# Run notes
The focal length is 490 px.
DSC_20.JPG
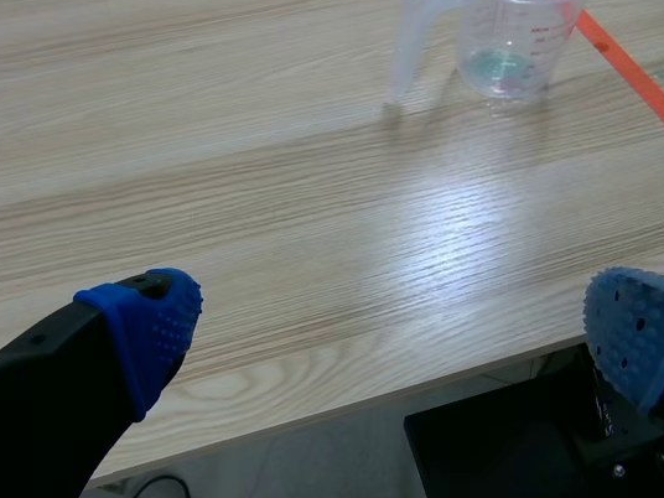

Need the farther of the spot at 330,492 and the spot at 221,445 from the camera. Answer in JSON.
{"estimate": "spot at 330,492"}
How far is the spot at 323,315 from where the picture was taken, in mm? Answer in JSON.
{"estimate_mm": 281}
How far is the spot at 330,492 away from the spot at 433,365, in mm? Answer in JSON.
{"estimate_mm": 673}
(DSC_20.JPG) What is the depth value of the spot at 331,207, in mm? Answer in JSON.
{"estimate_mm": 323}
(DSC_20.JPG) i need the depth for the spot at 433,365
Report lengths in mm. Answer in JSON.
{"estimate_mm": 259}
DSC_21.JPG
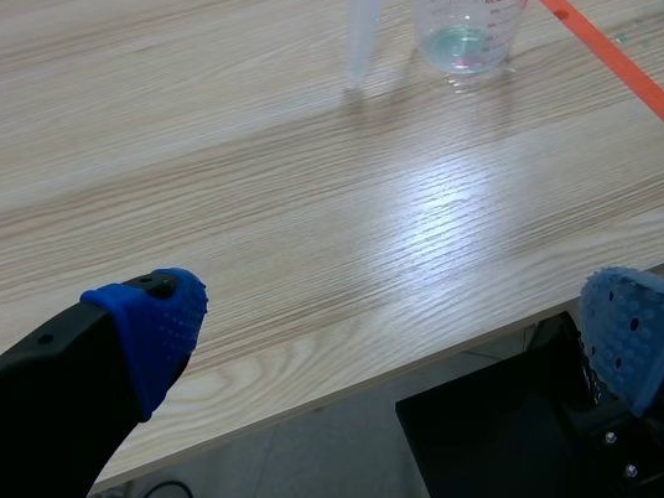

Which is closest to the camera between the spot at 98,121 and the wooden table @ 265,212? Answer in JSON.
{"estimate": "wooden table @ 265,212"}
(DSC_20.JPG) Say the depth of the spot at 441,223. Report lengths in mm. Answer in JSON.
{"estimate_mm": 309}
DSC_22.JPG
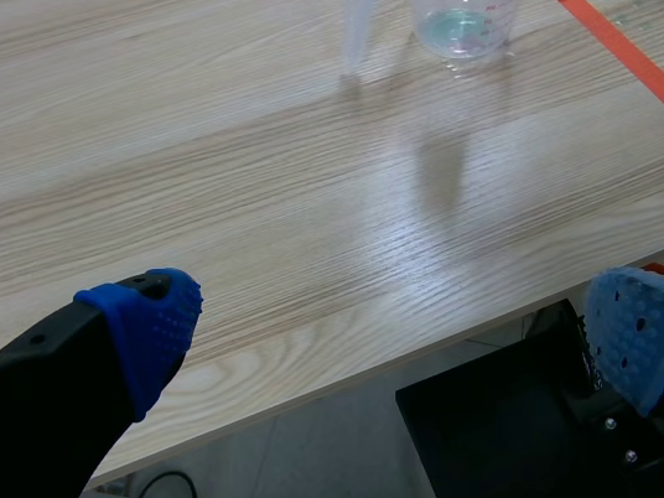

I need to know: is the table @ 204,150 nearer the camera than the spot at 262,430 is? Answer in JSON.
{"estimate": true}
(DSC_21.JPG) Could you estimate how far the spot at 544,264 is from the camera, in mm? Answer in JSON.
{"estimate_mm": 275}
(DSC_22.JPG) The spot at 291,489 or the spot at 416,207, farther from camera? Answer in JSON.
{"estimate": "spot at 291,489"}
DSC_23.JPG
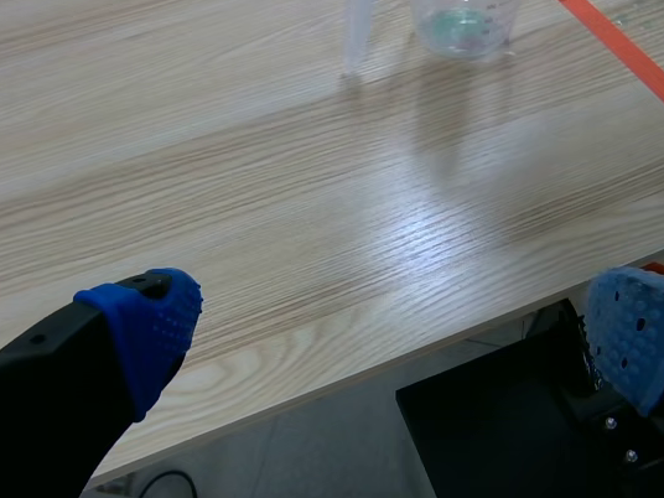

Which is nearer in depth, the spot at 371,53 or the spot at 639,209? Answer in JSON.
{"estimate": "spot at 639,209"}
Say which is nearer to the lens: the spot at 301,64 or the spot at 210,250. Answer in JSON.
{"estimate": "spot at 210,250"}
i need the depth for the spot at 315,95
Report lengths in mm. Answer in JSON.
{"estimate_mm": 356}
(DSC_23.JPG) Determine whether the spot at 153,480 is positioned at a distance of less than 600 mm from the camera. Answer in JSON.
{"estimate": false}
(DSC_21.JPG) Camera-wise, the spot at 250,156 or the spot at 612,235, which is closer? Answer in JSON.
{"estimate": "spot at 612,235"}
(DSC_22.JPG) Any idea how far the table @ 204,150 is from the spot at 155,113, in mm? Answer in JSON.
{"estimate_mm": 57}
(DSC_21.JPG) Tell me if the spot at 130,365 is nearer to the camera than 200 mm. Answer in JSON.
{"estimate": true}
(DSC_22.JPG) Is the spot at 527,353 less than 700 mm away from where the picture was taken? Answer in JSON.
{"estimate": true}
